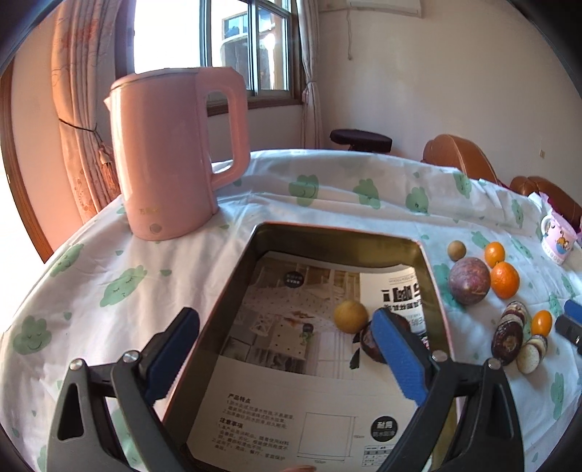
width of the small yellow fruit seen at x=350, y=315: 0.026 m
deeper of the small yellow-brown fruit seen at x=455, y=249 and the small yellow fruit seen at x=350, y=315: The small yellow-brown fruit
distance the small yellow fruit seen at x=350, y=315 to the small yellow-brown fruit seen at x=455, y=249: 0.177 m
